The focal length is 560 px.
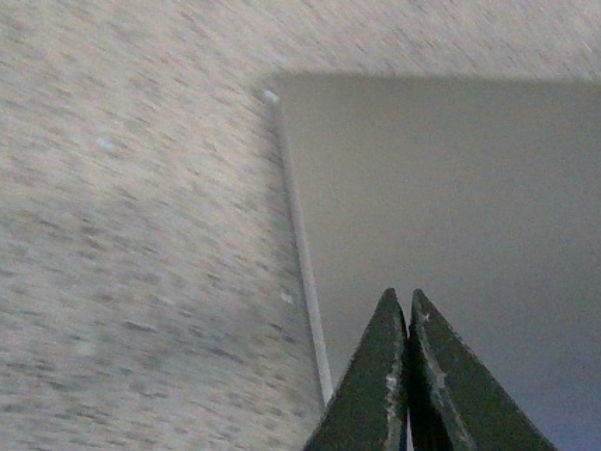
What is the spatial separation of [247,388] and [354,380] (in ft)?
0.326

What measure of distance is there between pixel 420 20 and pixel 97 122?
0.153 meters

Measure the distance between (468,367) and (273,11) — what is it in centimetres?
19.6

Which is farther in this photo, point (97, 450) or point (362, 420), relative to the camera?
point (97, 450)

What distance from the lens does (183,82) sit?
209 millimetres

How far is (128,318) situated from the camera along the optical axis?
16.9cm

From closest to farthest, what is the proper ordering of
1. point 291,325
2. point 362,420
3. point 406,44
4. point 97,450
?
point 362,420, point 97,450, point 291,325, point 406,44

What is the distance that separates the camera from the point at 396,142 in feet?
0.703

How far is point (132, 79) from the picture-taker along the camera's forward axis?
0.204m

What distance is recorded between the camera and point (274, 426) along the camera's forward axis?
0.546ft

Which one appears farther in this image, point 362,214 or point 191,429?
point 362,214

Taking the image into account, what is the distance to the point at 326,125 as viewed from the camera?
0.686 ft

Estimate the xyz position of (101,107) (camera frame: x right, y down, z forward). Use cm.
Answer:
(-6.8, -4.1, 19.6)

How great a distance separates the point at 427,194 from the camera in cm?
20.7

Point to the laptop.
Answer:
[527, 198]

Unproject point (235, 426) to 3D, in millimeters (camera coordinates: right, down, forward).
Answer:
(-18, 57, 164)

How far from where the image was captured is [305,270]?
18.6 cm
